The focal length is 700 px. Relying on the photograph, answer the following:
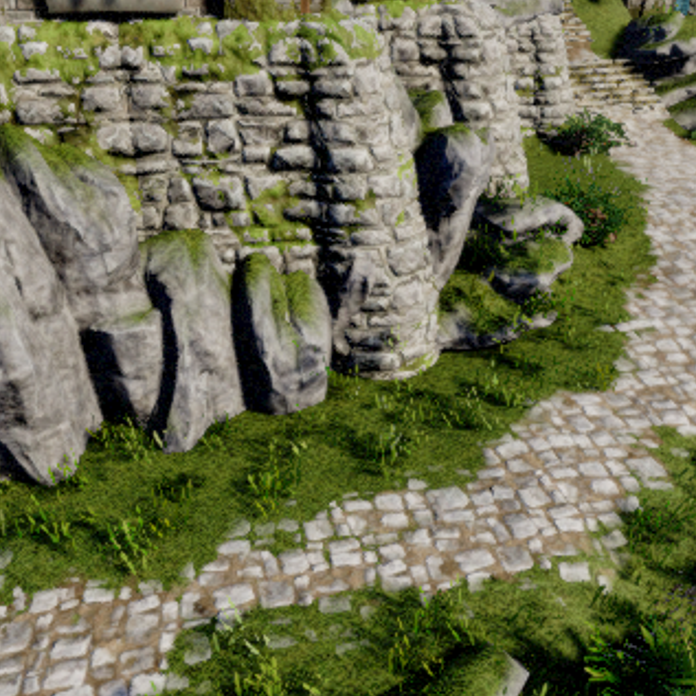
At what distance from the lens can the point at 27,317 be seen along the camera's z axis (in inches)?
346

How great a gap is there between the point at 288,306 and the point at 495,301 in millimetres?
4137

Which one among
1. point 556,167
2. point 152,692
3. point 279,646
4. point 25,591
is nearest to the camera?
point 152,692

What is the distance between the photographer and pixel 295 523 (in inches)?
338

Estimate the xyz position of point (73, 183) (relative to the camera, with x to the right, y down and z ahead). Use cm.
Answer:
(-361, -214, 929)

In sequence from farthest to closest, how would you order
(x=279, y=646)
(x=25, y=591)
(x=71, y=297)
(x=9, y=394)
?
(x=71, y=297), (x=9, y=394), (x=25, y=591), (x=279, y=646)

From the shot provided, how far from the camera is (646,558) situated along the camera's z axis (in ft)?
27.3

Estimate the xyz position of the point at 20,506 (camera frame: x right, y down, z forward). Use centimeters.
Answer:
(-417, 202, 879)

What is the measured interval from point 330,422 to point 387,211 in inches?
127

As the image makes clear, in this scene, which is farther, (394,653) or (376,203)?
(376,203)

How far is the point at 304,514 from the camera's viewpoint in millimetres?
8716

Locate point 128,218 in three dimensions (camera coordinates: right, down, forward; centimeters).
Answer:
(-296, -172, 949)

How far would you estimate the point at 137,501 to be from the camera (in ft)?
29.2

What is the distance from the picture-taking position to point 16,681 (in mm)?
6753

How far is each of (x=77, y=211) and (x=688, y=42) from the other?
23.2 metres

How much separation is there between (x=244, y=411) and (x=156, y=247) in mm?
2711

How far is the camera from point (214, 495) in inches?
355

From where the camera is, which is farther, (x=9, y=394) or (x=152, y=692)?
(x=9, y=394)

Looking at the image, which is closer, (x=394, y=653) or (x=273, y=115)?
(x=394, y=653)

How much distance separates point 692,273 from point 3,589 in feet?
43.0

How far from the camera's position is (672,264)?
14.4m

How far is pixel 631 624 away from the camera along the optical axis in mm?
7435

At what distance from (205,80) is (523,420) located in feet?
21.7
